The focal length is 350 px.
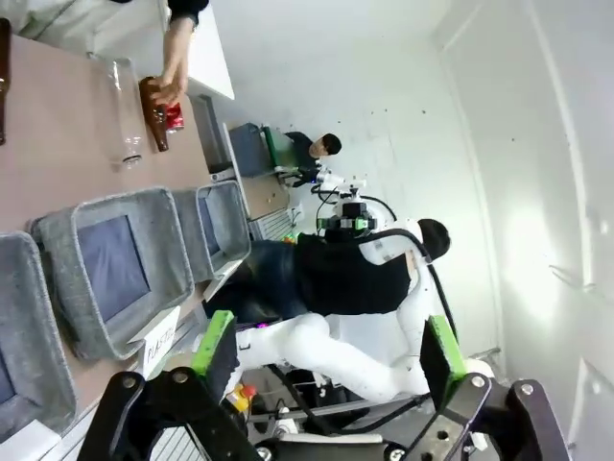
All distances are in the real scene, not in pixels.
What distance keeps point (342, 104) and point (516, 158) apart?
62.86 inches

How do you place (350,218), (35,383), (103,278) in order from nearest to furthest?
(35,383) < (103,278) < (350,218)

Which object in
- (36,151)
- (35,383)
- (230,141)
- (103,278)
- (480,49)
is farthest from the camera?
(480,49)

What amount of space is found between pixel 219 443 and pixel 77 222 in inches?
20.61

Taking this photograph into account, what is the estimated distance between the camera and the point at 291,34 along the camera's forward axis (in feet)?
8.224

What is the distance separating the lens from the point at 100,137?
58.5 cm

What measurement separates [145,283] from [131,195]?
189 mm

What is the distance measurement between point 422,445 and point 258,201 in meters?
2.160

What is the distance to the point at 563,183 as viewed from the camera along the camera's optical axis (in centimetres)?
179.4

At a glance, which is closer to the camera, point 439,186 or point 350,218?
point 350,218

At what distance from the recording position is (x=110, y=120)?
0.623 meters

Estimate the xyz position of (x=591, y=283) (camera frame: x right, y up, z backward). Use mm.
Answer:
(1845, -312, -1702)

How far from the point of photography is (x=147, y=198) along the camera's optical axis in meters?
0.623

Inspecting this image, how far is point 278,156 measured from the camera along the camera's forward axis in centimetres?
214.7

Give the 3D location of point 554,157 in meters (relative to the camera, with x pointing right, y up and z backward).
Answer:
(1.599, 0.508, -1.814)

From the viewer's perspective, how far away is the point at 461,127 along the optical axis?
291.3 centimetres

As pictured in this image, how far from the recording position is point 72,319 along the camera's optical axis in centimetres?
38.8

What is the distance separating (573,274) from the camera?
74.20 inches

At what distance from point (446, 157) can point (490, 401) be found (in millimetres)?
3251

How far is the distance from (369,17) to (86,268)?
2774 mm

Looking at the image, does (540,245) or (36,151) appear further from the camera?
(540,245)

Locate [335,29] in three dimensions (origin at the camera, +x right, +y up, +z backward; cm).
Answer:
(23.4, 169.8, -251.8)

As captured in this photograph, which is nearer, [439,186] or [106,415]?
[106,415]
